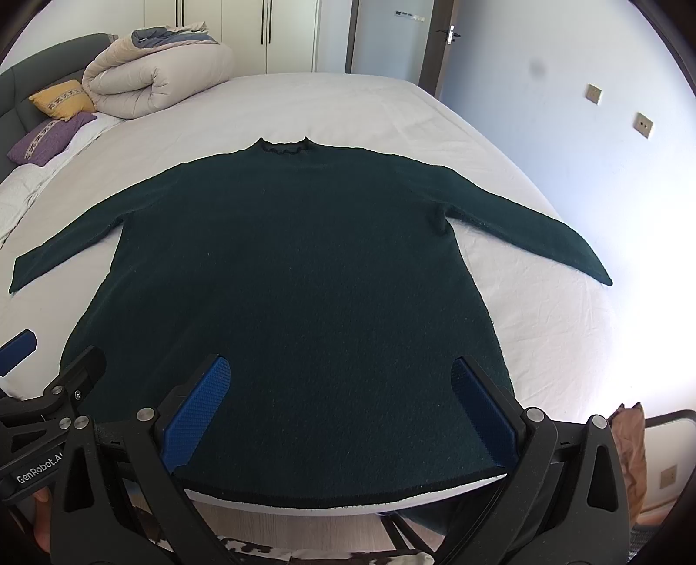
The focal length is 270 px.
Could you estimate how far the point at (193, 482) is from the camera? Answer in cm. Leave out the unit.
15.6

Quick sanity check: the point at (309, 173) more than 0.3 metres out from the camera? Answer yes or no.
Yes.

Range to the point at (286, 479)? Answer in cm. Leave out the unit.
17.1

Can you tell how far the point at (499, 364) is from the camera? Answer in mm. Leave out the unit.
241

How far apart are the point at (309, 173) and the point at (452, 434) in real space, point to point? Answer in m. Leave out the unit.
0.420

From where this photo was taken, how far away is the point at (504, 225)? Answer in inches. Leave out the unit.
15.1

